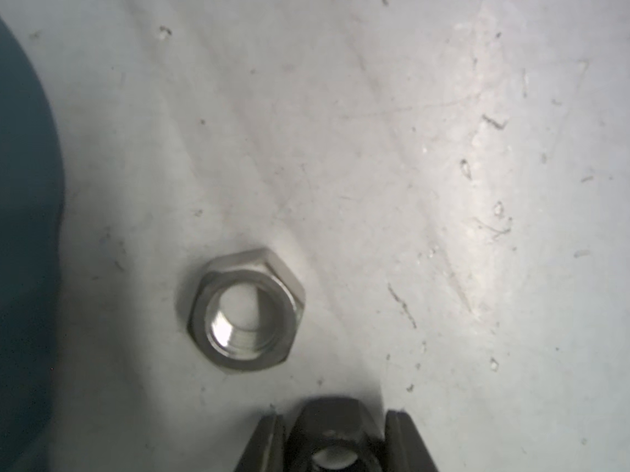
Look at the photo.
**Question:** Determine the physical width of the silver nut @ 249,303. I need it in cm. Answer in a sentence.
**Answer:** The breadth of the silver nut @ 249,303 is about 2.3 cm.

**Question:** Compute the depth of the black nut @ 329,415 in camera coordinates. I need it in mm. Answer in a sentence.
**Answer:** The distance between the lens and the black nut @ 329,415 is 89 mm.

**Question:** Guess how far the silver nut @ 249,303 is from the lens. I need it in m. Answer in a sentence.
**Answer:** The depth of the silver nut @ 249,303 is 0.088 m.

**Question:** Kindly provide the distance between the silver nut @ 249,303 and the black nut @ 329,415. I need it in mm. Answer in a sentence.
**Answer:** As the crow flies, the silver nut @ 249,303 to the black nut @ 329,415 is 32 mm.

